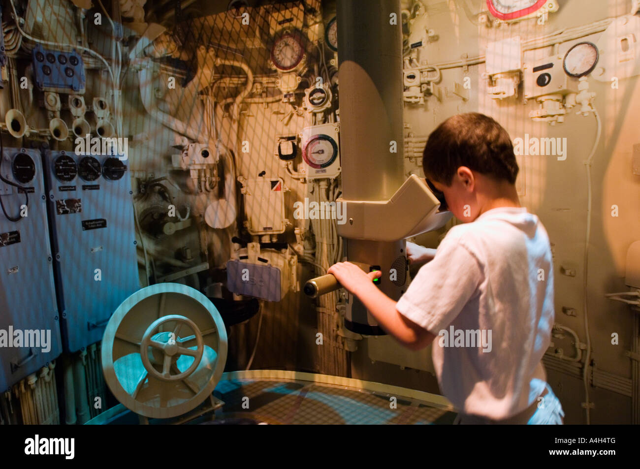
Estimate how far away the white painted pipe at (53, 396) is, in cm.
229.9
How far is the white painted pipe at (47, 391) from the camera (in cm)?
223.8
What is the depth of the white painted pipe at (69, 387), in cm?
236.1
